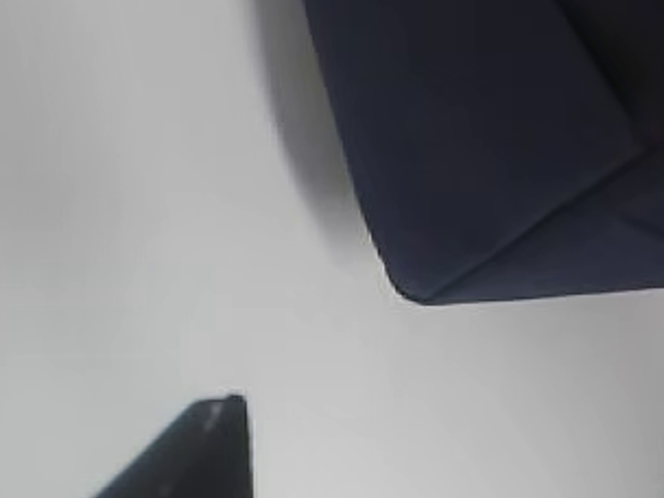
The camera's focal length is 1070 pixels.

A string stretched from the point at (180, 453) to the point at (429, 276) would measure 18.2 cm.
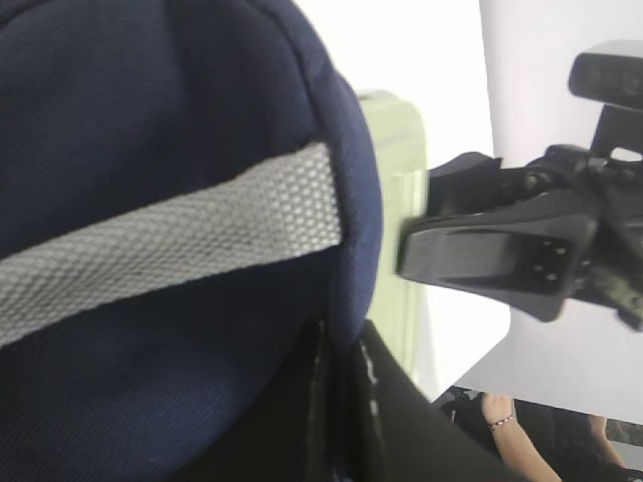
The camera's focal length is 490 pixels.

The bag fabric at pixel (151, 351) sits 12.2 cm from the camera.
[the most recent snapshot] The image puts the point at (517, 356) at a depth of 78.3 cm.
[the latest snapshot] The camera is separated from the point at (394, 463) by 6.4 cm.
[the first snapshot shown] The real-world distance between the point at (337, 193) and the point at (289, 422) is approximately 7.2 cm.
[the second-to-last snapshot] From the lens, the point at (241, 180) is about 33.3 cm away.
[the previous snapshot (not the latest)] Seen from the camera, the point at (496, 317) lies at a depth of 35.3 cm.
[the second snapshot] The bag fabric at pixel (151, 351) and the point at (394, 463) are 7.8 cm apart.
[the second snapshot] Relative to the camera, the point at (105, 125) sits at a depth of 11.8 cm.
